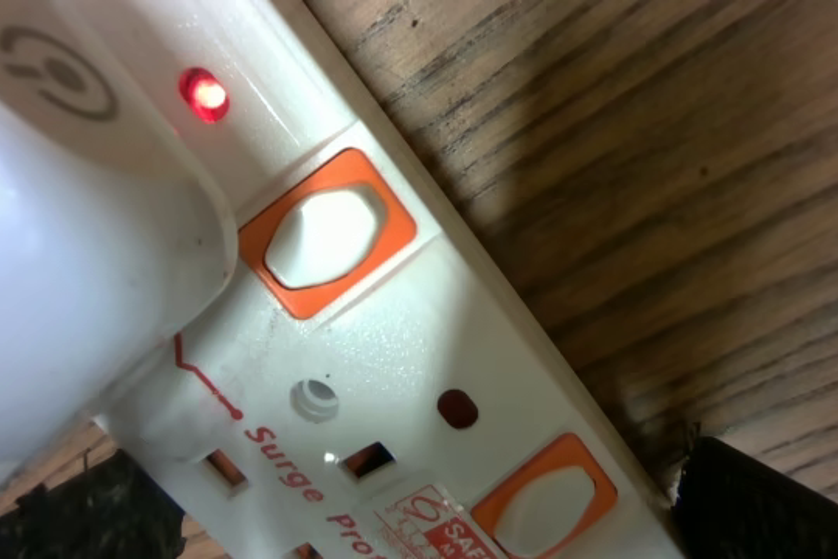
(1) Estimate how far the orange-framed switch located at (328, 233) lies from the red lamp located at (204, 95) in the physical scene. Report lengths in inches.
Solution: 0.9
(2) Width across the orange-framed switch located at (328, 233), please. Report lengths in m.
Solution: 0.015
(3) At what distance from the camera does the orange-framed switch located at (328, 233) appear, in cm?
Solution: 6.9
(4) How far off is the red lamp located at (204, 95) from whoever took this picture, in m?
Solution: 0.064
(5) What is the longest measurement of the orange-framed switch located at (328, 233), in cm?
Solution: 2.2
